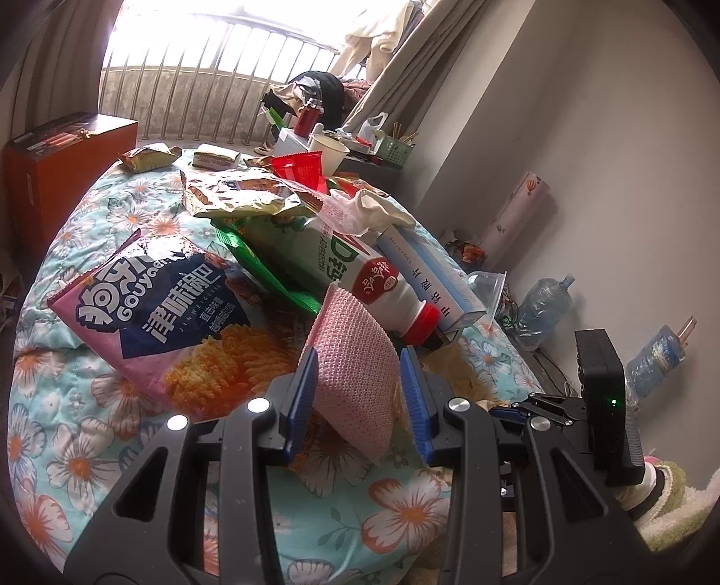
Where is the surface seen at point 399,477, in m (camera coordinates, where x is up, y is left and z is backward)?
(-0.139, -0.027, -0.165)

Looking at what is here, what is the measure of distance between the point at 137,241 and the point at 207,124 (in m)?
2.20

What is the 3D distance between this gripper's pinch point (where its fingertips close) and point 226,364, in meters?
0.08

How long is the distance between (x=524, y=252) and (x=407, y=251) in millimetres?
1615

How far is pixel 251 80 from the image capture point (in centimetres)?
155.8

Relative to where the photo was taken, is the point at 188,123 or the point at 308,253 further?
the point at 188,123

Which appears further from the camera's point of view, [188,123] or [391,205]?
[188,123]

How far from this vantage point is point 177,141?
1.52 meters

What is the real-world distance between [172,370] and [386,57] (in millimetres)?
2174

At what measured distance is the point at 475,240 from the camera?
1.66 metres

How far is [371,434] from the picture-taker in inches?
5.61

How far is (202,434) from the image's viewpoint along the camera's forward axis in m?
0.06

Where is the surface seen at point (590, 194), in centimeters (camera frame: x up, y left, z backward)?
(54.8, -136.0, -116.0)

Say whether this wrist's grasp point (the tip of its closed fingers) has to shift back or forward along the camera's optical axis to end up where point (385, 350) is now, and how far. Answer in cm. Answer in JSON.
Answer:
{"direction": "forward", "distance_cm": 3.4}

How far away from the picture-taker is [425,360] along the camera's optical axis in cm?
26.9

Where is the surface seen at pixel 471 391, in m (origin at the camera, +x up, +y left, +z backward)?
(-0.111, -0.115, -0.261)

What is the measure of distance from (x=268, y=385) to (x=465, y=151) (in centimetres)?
152.0

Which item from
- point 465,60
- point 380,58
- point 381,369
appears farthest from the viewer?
point 380,58

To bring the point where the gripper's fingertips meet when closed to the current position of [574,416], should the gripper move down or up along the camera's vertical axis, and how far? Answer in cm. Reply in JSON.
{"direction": "down", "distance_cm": 7.3}

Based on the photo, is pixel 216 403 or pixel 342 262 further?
pixel 342 262

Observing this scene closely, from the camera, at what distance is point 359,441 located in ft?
0.48

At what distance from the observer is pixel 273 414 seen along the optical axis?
0.07m

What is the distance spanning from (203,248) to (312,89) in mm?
1471

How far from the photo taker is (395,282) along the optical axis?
227mm

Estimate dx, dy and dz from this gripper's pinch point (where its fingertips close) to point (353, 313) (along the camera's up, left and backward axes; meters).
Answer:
(0.019, 0.005, -0.032)

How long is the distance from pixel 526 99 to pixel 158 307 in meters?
1.92

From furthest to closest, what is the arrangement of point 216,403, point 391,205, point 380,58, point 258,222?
1. point 380,58
2. point 391,205
3. point 258,222
4. point 216,403
